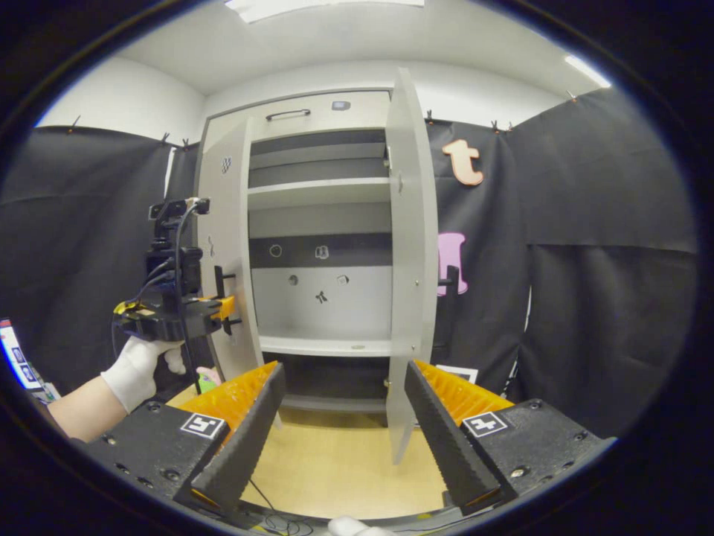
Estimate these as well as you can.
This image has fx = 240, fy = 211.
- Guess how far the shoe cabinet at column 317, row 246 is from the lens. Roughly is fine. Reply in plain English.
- It's roughly 0.90 m from the lens.
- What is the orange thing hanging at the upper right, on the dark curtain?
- It's a decoration shaped like a lowercase letter t.
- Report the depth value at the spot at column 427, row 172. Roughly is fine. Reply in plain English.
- The spot at column 427, row 172 sits about 0.24 m away.
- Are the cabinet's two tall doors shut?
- No, they're open.
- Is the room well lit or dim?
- Well lit, with bright ceiling lights.
